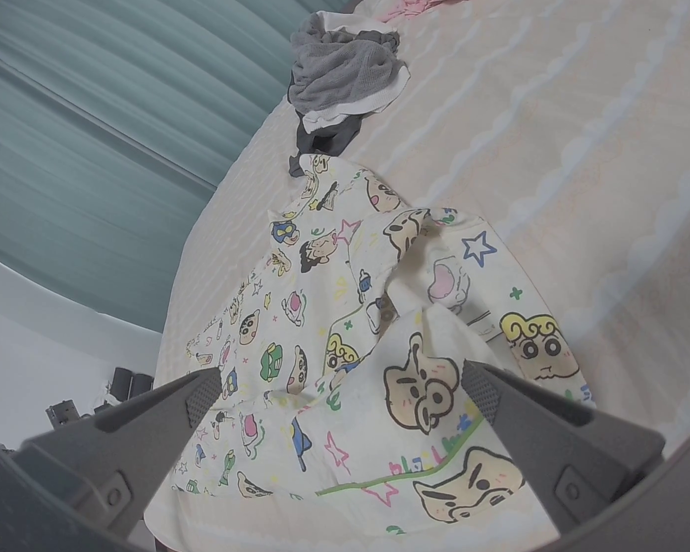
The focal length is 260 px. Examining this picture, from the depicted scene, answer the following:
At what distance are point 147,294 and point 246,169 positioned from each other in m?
1.721

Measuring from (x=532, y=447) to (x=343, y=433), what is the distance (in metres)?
0.117

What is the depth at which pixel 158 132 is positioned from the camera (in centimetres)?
111.0

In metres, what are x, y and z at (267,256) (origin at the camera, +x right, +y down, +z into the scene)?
(-0.116, -0.027, 0.375)

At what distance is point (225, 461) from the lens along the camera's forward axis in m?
0.259

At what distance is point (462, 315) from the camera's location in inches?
6.32

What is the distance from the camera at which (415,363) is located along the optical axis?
136 millimetres

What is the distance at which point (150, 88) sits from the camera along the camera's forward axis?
0.934 meters

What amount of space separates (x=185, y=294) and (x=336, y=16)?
0.961m

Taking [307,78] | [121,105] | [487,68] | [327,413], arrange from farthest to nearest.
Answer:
[121,105] > [307,78] > [487,68] > [327,413]

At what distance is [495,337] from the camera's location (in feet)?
0.462

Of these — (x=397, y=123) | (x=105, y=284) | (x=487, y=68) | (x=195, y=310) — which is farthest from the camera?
(x=105, y=284)

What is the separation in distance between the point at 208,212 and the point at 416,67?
1.147 meters

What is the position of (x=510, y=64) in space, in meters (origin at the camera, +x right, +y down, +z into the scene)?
(0.173, -0.207, 0.179)

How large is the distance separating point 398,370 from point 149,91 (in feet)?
5.587

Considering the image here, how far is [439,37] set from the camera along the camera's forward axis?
28.1 centimetres

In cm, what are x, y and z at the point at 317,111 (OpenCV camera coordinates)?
(-4.8, -28.7, 39.3)

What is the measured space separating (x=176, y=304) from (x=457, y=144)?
1053 millimetres

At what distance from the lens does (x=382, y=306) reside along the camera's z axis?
0.633 feet

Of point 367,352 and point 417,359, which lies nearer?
point 417,359

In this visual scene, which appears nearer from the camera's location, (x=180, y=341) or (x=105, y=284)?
(x=180, y=341)

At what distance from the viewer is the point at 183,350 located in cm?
60.8

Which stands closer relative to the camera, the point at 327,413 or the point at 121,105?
the point at 327,413
